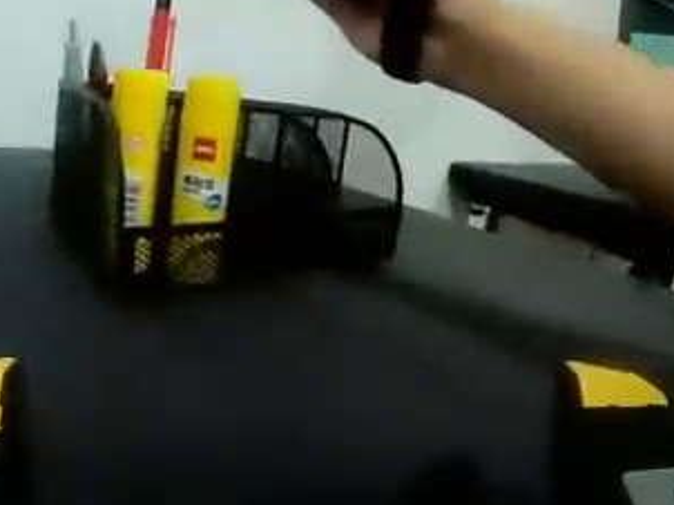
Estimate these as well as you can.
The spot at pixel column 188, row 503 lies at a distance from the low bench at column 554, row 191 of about 110 centimeters.
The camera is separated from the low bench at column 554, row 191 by 104 centimeters.
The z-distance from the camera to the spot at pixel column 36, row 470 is 11 centimeters.
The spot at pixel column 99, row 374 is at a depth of 16 centimeters.
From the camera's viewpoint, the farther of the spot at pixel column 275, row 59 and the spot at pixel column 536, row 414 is the spot at pixel column 275, row 59.
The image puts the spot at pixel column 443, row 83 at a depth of 23 centimeters.
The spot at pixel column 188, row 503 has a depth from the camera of 12 centimeters.
